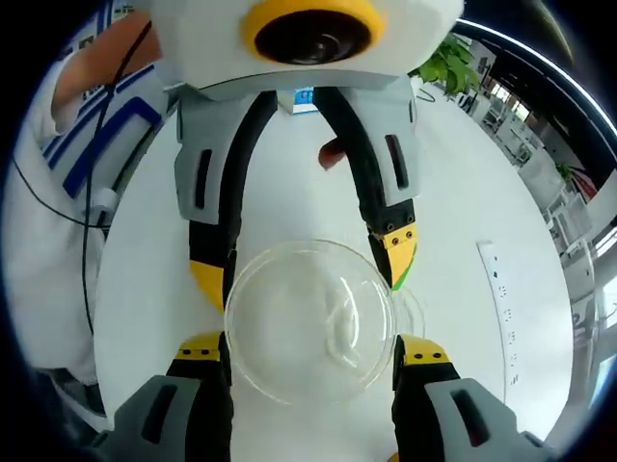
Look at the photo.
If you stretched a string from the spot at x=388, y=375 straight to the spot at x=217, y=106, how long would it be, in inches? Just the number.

9.5

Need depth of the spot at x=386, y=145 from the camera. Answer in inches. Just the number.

3.3

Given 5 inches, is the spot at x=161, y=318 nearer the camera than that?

No.

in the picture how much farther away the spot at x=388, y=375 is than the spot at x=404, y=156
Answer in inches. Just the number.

2.9

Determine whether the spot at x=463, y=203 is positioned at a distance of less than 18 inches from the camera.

Yes.

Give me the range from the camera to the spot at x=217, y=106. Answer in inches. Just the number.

2.4

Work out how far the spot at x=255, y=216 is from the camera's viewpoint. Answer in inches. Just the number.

8.9

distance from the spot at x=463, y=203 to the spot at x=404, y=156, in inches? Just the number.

12.4

